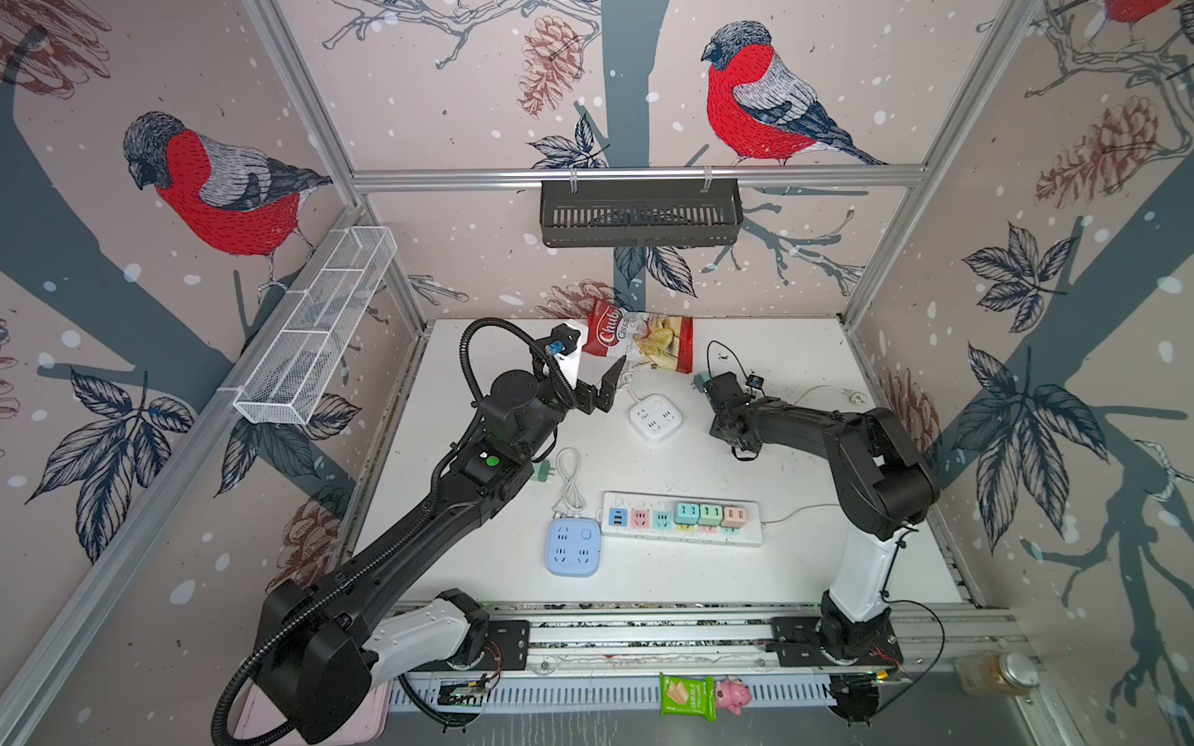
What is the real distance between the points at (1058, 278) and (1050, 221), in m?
0.087
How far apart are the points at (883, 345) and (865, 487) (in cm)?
74.7
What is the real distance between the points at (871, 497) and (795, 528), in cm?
41.8
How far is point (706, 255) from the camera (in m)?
1.137
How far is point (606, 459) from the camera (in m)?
0.966
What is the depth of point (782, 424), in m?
0.655
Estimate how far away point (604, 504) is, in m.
0.880
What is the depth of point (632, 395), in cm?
106.0
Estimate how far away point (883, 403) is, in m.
1.118
